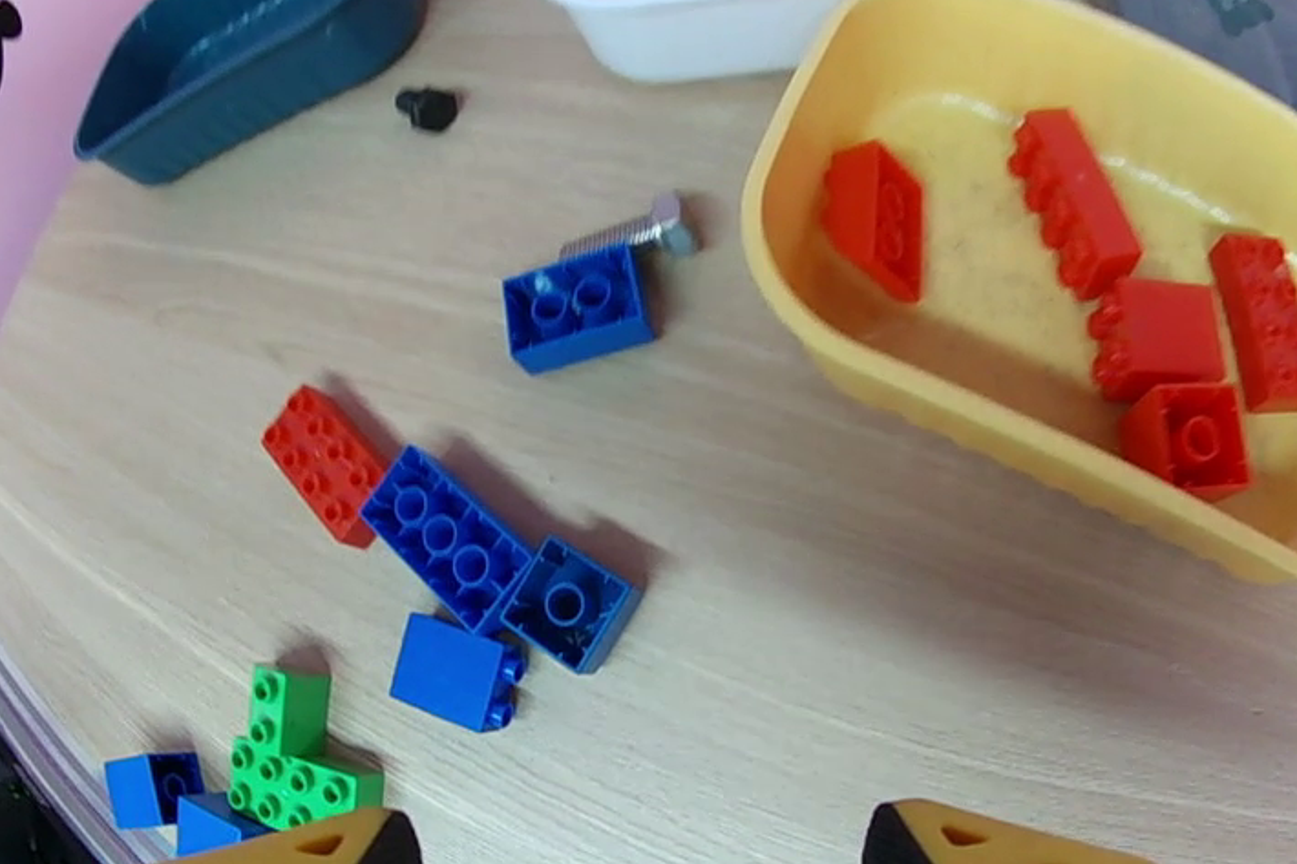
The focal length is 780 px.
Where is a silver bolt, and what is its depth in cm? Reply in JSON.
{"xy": [664, 229], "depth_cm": 25.9}
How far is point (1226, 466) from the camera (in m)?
0.170
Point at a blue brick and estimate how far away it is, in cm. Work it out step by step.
Position in the image: (572, 311)
Edge pixels: (560, 262), (587, 358)
Size in the image = √((587 − 560)² + (358 − 262)²) = 100 px
Physical size ≈ 3.6 cm
Depth = focal length × physical size / size in the image = 780 × 3.6 / 100 = 28.1 cm
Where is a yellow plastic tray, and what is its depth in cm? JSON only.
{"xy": [934, 59], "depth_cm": 24.2}
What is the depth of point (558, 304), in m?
0.265
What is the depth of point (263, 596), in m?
0.290
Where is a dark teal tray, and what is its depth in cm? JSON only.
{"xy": [315, 28], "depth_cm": 29.4}
